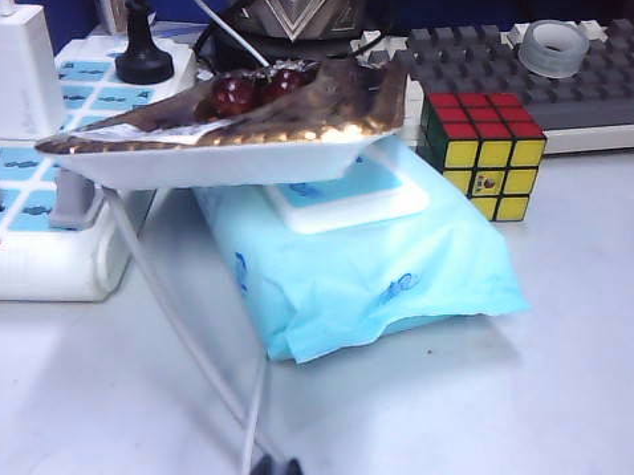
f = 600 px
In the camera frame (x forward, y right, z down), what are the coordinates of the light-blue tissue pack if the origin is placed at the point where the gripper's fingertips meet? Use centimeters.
[15.0, 0.4, -0.9]
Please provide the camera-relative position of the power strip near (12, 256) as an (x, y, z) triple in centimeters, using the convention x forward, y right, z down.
[27.0, -14.5, 1.6]
